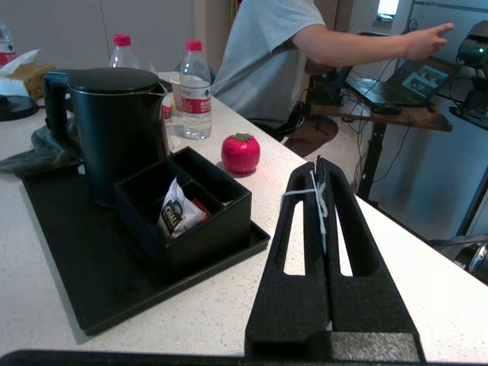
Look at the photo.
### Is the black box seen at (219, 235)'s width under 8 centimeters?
No

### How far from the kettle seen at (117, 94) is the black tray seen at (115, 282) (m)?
0.238 meters or so.

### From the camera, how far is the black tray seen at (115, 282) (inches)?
Its depth is about 15.2 inches.

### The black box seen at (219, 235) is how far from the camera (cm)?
Depth: 40.8 centimeters.

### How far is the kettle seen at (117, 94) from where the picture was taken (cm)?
Maybe 42.5 centimeters.

